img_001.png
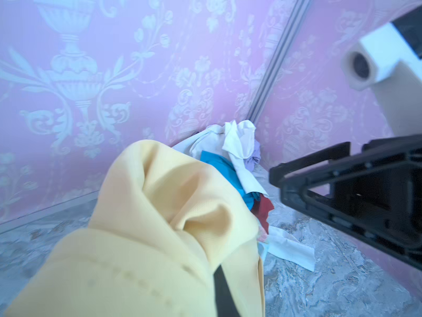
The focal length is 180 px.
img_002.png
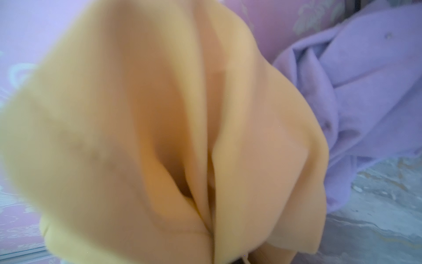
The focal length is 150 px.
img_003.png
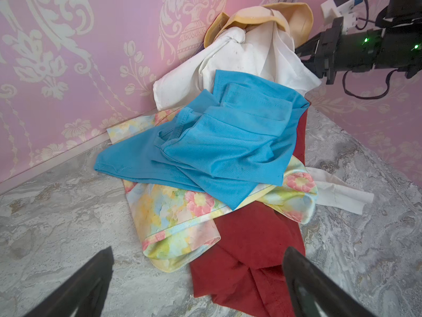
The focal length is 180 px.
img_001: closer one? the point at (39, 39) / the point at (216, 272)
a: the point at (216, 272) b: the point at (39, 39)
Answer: a
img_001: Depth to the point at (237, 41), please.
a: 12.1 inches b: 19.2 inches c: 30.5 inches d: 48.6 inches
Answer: b
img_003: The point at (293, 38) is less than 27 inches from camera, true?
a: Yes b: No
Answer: a
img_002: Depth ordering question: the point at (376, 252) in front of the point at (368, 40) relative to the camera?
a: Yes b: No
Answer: b
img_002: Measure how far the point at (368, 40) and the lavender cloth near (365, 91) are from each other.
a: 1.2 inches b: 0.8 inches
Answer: a
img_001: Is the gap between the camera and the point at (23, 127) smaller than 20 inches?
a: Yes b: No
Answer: a
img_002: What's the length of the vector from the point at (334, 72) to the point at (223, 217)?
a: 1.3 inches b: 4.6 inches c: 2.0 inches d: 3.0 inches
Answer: b
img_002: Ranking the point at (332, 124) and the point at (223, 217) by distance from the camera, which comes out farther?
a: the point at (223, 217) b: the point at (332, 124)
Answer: b
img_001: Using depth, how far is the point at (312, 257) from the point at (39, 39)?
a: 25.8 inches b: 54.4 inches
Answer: a
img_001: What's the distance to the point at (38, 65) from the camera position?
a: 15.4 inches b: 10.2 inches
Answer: b
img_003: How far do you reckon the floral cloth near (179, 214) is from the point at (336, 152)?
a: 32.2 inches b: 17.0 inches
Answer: b
